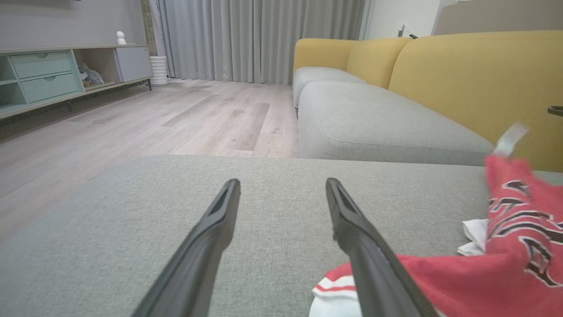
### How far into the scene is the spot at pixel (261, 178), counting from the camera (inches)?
roughly 12.5 inches

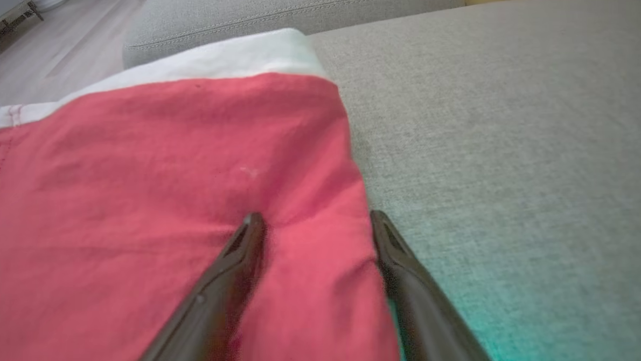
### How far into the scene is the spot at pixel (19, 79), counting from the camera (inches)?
roughly 51.2 inches

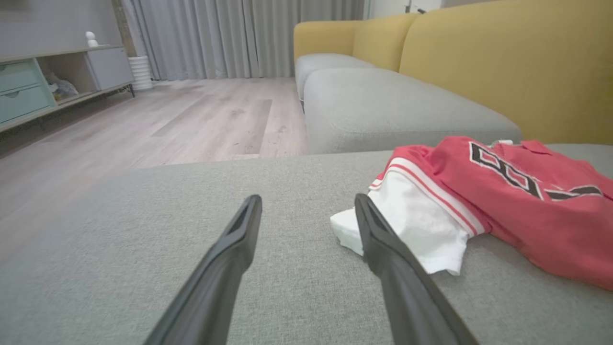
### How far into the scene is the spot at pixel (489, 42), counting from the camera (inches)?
roughly 30.9 inches

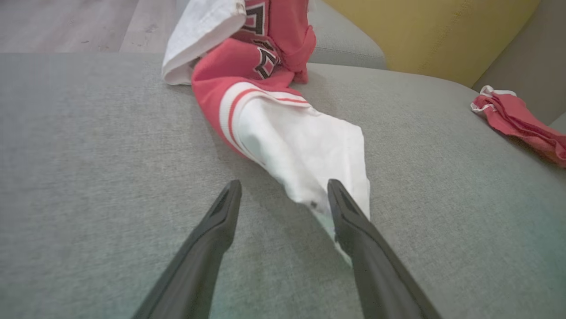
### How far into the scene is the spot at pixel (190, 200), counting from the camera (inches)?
roughly 4.8 inches

